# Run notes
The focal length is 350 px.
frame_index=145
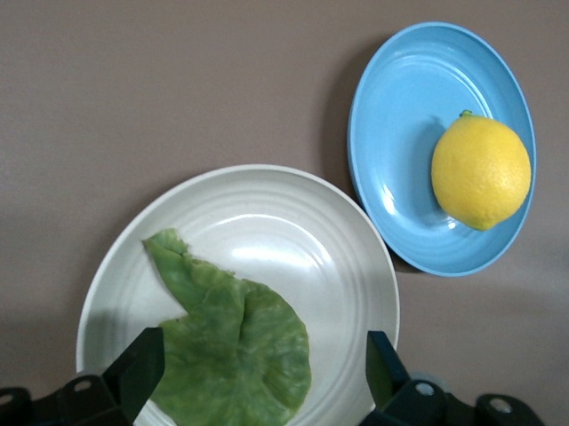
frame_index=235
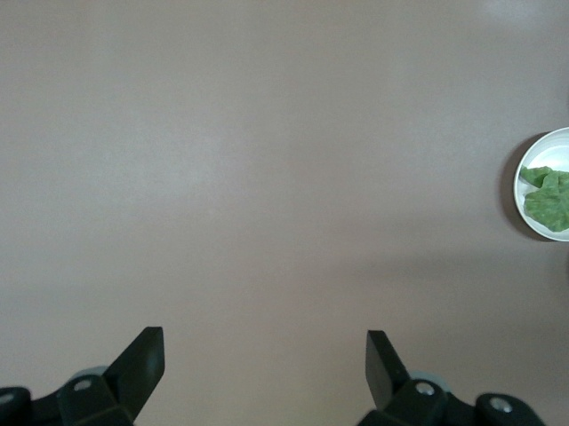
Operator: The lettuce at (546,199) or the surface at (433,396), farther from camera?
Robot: The lettuce at (546,199).
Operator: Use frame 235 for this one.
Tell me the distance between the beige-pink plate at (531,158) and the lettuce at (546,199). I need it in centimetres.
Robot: 7.6 cm.
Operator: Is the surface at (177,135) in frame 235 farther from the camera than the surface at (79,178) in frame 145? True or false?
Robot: True.
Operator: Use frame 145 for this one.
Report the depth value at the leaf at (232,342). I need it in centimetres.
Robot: 20.0 cm.
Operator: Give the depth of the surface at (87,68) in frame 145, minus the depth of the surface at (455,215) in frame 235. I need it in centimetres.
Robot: -43.3 cm.
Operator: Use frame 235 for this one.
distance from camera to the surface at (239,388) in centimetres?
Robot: 65.5 cm.
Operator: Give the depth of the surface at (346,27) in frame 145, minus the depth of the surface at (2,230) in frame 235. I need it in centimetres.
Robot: -37.6 cm.
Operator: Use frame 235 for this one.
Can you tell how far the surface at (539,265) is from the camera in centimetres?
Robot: 62.8 cm.
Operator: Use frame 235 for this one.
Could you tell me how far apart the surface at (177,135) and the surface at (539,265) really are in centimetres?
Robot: 70.1 cm.
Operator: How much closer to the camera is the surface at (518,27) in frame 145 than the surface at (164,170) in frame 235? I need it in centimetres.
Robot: 28.0 cm.
